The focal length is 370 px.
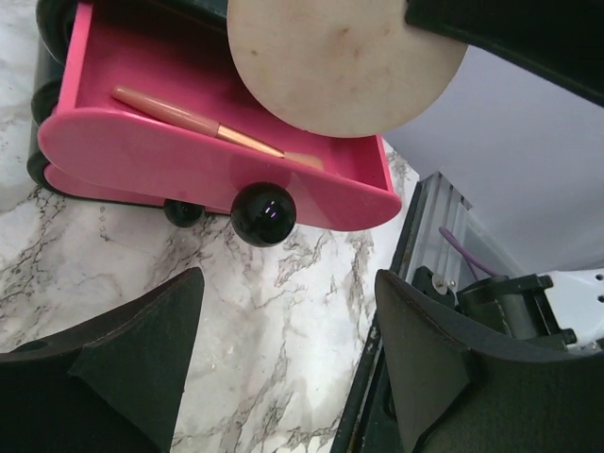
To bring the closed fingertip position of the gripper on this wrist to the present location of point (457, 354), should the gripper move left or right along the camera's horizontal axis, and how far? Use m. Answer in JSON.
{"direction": "right", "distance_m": 0.035}

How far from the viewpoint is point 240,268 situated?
33.2 cm

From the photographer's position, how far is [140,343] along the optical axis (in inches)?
3.65

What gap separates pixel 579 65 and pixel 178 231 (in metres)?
0.281

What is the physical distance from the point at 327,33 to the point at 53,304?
234 millimetres

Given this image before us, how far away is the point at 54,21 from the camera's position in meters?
0.148

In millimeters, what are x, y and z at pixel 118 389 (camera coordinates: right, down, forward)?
(-42, 35, 82)

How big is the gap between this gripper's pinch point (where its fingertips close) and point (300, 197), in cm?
5.3

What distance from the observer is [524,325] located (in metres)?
0.309

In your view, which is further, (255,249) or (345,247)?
(345,247)

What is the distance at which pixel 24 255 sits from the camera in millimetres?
240

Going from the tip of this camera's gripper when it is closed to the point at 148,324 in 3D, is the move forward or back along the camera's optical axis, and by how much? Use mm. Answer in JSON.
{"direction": "back", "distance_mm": 51}

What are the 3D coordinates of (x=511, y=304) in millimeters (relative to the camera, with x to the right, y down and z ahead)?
(179, 64, 318)

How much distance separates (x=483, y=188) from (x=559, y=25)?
0.542 metres

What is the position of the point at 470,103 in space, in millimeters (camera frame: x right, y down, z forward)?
(237, -183, 526)

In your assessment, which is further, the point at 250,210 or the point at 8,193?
the point at 8,193

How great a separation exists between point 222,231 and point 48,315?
0.477ft

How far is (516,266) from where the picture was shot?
26.09 inches

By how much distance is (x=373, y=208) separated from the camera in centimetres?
21.2

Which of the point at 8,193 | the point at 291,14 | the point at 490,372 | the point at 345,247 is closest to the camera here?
the point at 490,372

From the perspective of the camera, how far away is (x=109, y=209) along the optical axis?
284mm

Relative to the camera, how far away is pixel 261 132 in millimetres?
222

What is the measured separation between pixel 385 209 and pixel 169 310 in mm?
142

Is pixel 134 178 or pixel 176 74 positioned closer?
pixel 134 178

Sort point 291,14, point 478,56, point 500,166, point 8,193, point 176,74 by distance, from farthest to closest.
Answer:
1. point 500,166
2. point 478,56
3. point 8,193
4. point 176,74
5. point 291,14

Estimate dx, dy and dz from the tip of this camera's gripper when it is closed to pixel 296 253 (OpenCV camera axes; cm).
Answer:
(-0.2, 0.4, 22.9)

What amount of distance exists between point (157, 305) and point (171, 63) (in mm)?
147
